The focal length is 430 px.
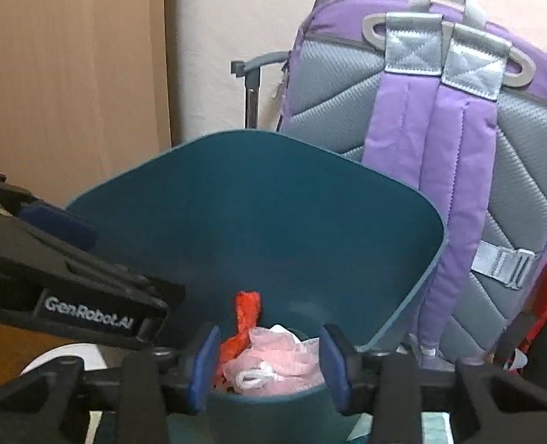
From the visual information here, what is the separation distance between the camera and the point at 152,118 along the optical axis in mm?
705

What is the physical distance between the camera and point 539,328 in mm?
427

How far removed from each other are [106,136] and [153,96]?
0.520 ft

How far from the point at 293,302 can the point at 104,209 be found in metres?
0.221

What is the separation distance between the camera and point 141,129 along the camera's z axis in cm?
72.7

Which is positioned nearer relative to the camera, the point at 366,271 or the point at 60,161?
the point at 366,271

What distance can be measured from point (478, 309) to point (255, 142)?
29.0 centimetres

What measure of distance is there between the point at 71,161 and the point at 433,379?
0.919 meters

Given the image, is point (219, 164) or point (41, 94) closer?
point (219, 164)

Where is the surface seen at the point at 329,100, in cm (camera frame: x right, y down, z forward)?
(5.4, -11.7, 39.6)

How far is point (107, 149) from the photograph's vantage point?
0.789 m

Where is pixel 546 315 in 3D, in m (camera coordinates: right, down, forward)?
(0.322, 0.109, 0.421)

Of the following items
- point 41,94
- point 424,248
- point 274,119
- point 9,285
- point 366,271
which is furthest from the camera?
point 41,94

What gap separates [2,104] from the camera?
0.842 metres

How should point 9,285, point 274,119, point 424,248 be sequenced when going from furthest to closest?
point 274,119 → point 424,248 → point 9,285

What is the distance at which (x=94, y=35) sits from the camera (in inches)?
25.47

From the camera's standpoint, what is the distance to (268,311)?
454mm

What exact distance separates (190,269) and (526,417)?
0.363 metres

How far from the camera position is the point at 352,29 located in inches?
13.97

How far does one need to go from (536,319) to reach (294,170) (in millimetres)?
331

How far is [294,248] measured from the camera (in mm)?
413

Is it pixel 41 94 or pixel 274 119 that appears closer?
pixel 274 119

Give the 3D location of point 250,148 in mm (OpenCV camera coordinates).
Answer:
(-21, -66, 383)
